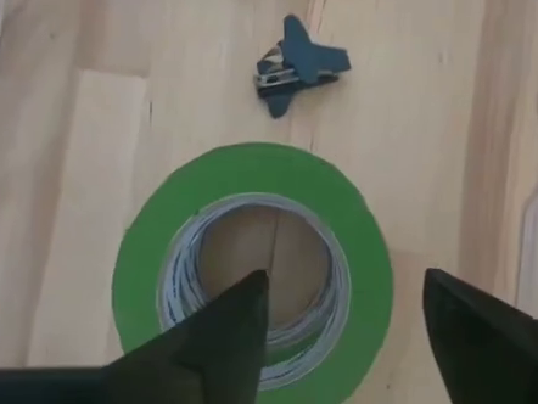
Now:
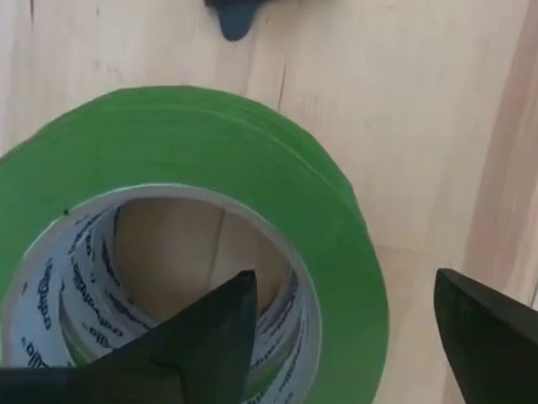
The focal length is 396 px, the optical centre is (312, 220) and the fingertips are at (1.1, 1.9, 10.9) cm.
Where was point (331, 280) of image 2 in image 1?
[354, 249]
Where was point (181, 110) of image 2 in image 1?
[260, 152]
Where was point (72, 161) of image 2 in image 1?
[200, 183]
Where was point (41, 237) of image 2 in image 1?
[182, 228]
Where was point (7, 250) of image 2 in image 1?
[162, 238]
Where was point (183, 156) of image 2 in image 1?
[261, 177]
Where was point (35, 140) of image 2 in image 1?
[175, 176]
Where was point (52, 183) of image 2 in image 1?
[189, 196]
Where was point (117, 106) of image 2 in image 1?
[219, 152]
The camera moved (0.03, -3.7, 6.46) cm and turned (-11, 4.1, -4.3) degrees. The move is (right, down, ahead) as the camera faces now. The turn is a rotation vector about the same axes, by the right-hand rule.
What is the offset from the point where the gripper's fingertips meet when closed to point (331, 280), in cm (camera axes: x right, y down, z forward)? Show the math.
In image 1: (354, 249)
Lens distortion: small
Without the rotation = (354, 249) rotated by (11, -4.1, 4.3) degrees = (326, 175)
Disparity in y = 175 − 280 = -105 px
Pixels from centre = 175 − 220 = -45 px
Depth = (focal length × move down − pixels from centre × move ahead) / disparity = (396 × (-3.7) − (-45) × 6.46) / (-105) = (-1465.2 − (-290.7)) / (-105) = -1174.5 / (-105) = 11.2 cm
Right of the camera = (x − centre x) × depth / focal length = (331 − 312) × 11.2 / 396 = 0.5 cm
Down from the camera = (y − centre y) × depth / focal length = (280 − 220) × 11.2 / 396 = 1.7 cm
Offset = (right, down, depth) − fingertips = (0.5, 1.7, 11.2) − (1.1, 1.9, 10.9) = (-0.6, -0.2, 0.3) cm
Is that point where the fingertips would close? yes
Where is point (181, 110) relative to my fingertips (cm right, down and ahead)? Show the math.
In image 1: (260, 152)
Lens distortion: small
Without the rotation = (260, 152) rotated by (11, -4.1, 4.3) degrees = (236, 64)
Disparity in x = 236 − 181 = 55 px
Pixels from centre = 236 − 312 = -76 px
Depth = (focal length × move right − pixels from centre × move ahead) / disparity = (396 × 0.03 − (-76) × 6.46) / 55 = (11.88 − (-490.96)) / 55 = 502.84 / 55 = 9.1 cm
Right of the camera = (x − centre x) × depth / focal length = (181 − 312) × 9.1 / 396 = -3.0 cm
Down from the camera = (y − centre y) × depth / focal length = (110 − 220) × 9.1 / 396 = -2.5 cm
Offset = (right, down, depth) − fingertips = (-3.0, -2.5, 9.1) − (1.1, 1.9, 10.9) = (-4.1, -4.4, -1.8) cm
Is that point where the fingertips would close? no
